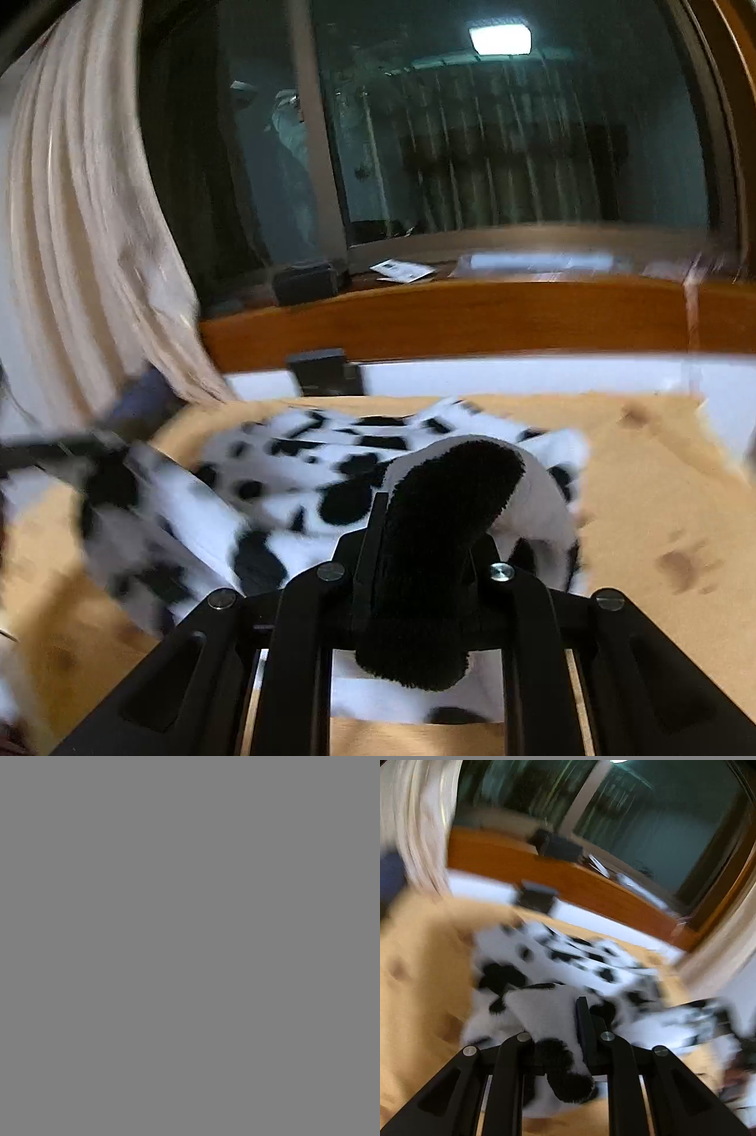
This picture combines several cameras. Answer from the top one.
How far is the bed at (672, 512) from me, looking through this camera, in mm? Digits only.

221

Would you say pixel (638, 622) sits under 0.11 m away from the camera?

yes

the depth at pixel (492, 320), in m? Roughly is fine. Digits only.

0.46

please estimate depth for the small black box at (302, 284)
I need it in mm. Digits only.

517

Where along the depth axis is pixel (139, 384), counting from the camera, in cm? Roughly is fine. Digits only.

65

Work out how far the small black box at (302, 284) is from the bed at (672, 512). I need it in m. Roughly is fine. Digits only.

0.54

